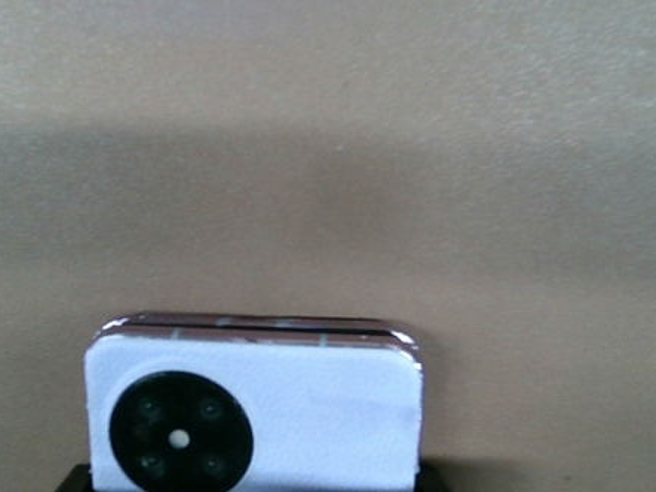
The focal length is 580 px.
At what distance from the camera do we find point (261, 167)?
128 millimetres

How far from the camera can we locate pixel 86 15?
0.401 ft

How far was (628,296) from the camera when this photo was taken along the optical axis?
5.16 inches

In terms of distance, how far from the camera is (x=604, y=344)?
0.133 metres

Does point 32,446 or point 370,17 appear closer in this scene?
point 370,17

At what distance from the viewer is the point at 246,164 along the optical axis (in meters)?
0.127

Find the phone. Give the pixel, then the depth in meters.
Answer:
(255,483), 0.125 meters

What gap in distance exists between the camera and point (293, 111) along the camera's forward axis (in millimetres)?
125

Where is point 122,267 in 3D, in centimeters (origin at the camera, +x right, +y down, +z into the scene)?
(-4.8, 0.5, 13.2)

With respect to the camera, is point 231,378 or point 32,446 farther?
point 32,446

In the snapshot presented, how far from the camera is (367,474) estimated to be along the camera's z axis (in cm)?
12.5

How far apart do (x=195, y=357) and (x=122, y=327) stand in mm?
19

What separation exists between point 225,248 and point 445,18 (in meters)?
0.067

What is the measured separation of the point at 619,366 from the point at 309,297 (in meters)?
0.072

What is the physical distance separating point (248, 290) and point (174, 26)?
59mm

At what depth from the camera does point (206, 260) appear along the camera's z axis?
13.2cm

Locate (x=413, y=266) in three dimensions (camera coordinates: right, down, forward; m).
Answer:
(0.019, 0.005, 0.131)
